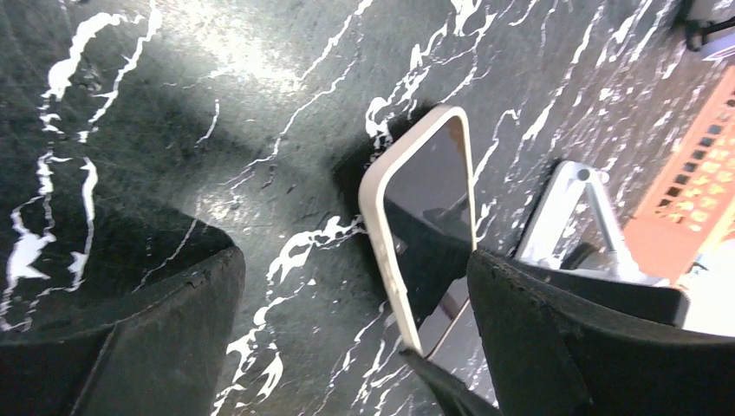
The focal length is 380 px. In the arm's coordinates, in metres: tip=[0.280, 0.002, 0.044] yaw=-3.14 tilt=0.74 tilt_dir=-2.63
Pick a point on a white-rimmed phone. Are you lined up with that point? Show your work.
White-rimmed phone: at (417, 197)
Where the gripper would land if lowered vertically: (313, 223)
Gap right in the picture ≈ 0.050 m
Gap up in the picture ≈ 0.004 m
Picture right, in the arm's axes = (cos(yaw), sin(yaw)) = (cos(-3.14), sin(-3.14)) = (-1.000, -0.002)
Picture up, in the arm's axes = (-sin(yaw), cos(yaw)) = (0.002, -1.000)
Move = gap right · picture right + gap up · picture up = 0.050 · (-1.000, -0.002) + 0.004 · (0.002, -1.000) = (-0.050, -0.004) m
New position = tip + move = (0.280, 0.002) + (-0.050, -0.004) = (0.230, -0.002) m
Length of the move = √((-0.050)² + (-0.004)²) = 0.050 m
Lined up (within 0.02 m)? 0.050 ≥ 0.02, so no
